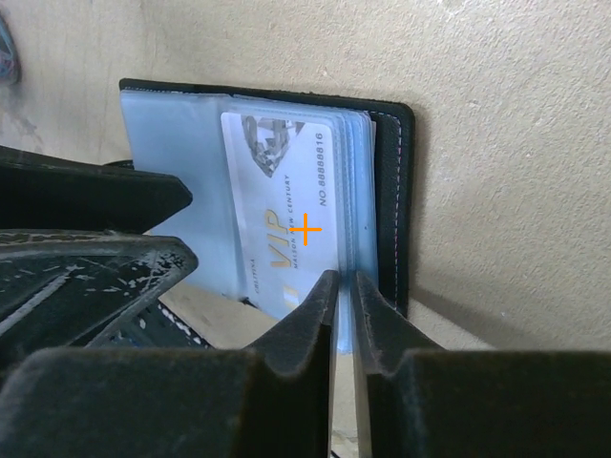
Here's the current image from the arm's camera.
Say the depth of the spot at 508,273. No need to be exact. 12 centimeters
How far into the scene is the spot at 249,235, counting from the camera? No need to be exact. 18 centimeters
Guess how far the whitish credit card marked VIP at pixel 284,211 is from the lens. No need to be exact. 16 centimeters
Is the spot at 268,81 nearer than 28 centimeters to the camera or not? yes
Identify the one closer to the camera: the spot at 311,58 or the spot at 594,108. the spot at 594,108
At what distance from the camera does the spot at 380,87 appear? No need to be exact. 13 centimeters
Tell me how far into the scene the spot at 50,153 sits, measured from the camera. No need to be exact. 32 centimeters
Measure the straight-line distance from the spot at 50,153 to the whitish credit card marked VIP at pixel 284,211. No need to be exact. 24 centimeters
